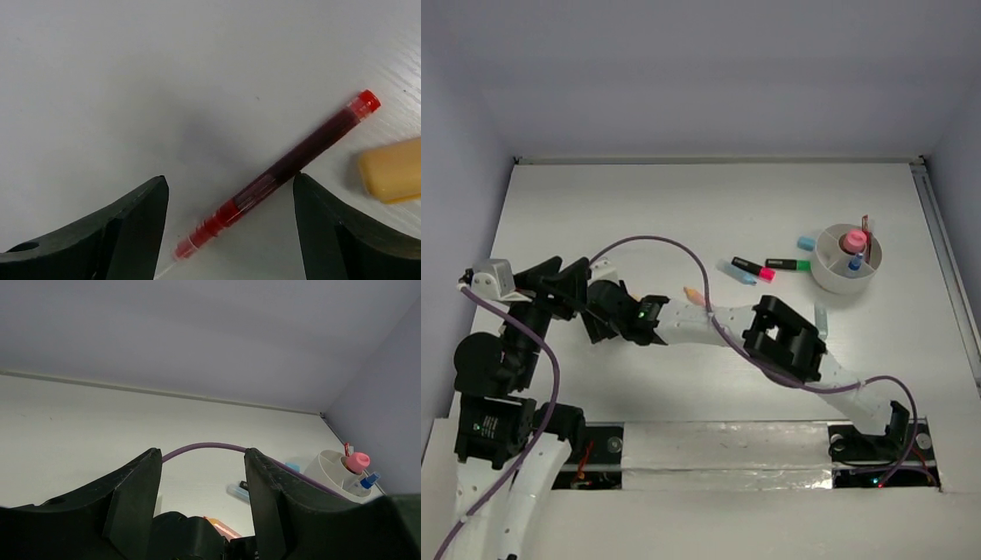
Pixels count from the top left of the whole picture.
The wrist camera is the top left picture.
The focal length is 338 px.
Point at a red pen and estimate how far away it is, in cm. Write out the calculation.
Pixel: (279, 175)
Endpoints: (175, 254), (375, 95)
Size in the image = √((375 - 175)² + (254 - 95)²) = 256 px
True size ≈ 11.5 cm
Distance from the camera = focal length × true size / size in the image = 338 × 11.5 / 256 = 15.2 cm
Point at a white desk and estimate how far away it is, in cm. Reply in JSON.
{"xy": [95, 34], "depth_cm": 16.4}
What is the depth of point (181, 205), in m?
0.16
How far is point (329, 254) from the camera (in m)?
0.09
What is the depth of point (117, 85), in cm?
16.3
